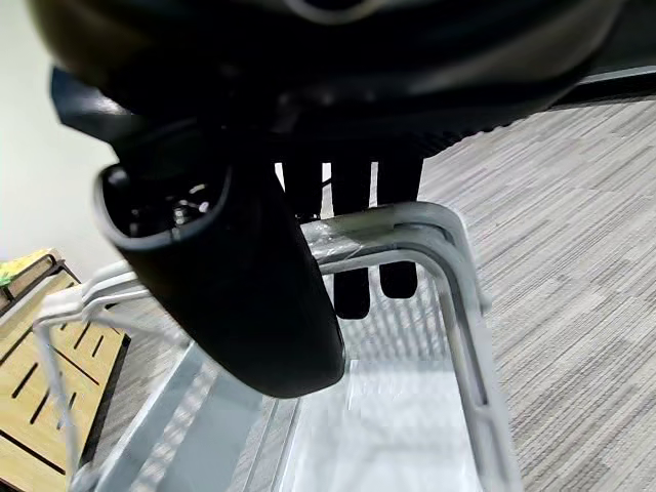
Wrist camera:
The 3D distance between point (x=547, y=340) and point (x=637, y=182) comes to 80 cm.
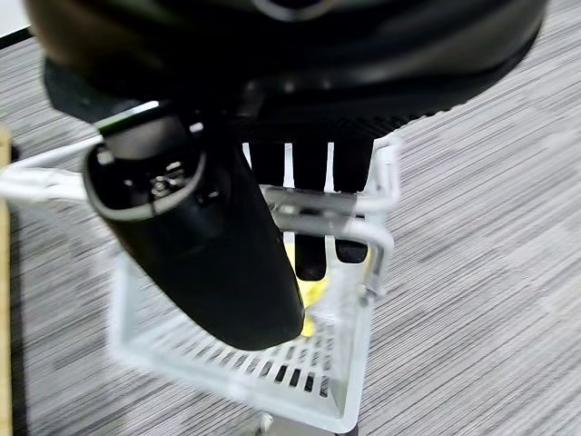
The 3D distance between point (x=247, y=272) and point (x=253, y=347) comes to 4 cm.
